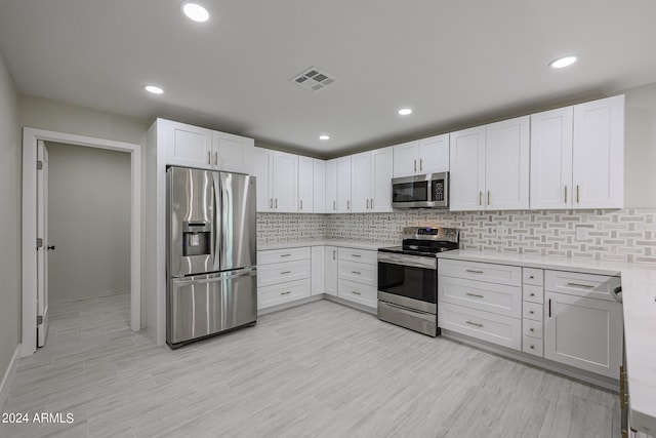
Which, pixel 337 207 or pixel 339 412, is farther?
pixel 337 207

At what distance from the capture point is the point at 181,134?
10.0ft

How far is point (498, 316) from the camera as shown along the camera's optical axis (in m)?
2.71

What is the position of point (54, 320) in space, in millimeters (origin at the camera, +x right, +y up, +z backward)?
(-3441, -1278, -3627)

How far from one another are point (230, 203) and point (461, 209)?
2.65 metres

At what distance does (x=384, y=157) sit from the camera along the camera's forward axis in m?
4.07

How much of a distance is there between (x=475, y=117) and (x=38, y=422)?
14.8 feet

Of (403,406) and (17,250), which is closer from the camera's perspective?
(403,406)

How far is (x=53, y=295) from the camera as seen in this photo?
14.0 ft

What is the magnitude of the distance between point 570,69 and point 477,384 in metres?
2.53

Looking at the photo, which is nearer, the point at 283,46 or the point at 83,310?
the point at 283,46

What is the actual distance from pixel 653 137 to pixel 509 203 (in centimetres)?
114

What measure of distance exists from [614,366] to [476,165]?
2.05m

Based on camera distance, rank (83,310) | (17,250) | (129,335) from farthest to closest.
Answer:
(83,310) > (129,335) > (17,250)

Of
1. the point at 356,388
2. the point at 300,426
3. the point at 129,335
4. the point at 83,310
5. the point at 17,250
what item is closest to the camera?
the point at 300,426

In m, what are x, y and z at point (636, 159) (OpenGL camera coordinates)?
(2.64, 0.51, -2.47)

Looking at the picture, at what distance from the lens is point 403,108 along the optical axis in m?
3.03

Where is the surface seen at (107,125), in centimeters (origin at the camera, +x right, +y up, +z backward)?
(-236, 100, -308)

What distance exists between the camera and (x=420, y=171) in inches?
144

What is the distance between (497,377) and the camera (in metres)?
2.35

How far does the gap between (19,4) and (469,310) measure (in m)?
3.95

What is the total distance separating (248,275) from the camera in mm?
3395

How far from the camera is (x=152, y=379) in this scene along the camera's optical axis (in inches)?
92.1
